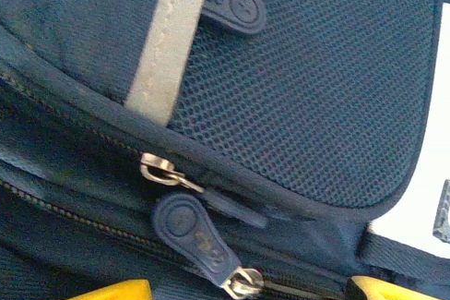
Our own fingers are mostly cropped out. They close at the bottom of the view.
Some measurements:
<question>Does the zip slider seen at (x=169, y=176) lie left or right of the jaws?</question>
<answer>left</answer>
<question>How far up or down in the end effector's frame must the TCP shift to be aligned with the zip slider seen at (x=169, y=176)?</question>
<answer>up 31 millimeters</answer>
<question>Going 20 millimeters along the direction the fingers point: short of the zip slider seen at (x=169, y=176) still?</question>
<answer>nope</answer>
